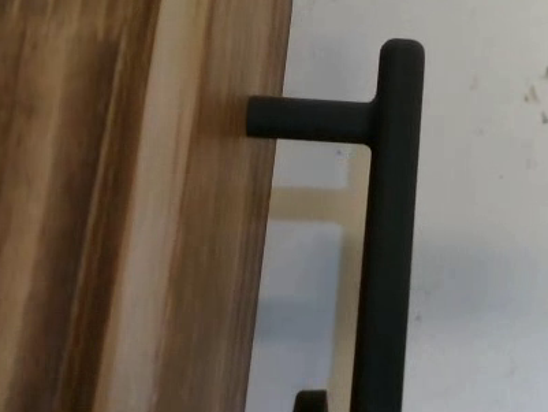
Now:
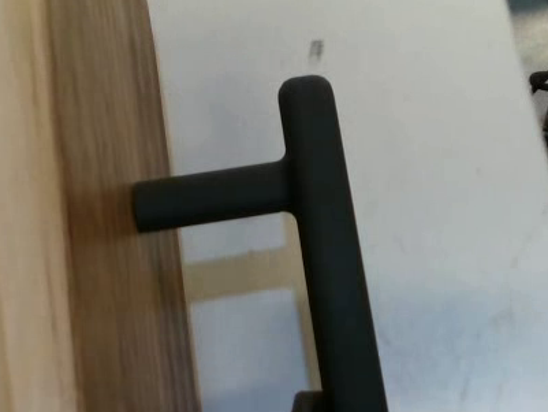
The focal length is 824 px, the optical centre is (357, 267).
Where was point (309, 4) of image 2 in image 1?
out of view
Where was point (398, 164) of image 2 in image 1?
out of view
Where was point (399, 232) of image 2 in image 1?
out of view
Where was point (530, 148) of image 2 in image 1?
out of view
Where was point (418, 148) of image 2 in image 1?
out of view
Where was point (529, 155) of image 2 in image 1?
out of view
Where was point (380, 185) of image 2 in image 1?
out of view
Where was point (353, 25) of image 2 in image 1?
out of view
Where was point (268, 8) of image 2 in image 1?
out of view
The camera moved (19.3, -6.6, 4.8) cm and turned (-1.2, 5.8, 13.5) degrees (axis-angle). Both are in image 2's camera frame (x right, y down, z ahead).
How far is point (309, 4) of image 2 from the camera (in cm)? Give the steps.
Same point in image 1: out of view, so can't triangulate
Depth ≈ 30.1 cm
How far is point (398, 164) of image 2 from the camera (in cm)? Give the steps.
Same point in image 1: out of view, so can't triangulate
Depth ≈ 28.2 cm
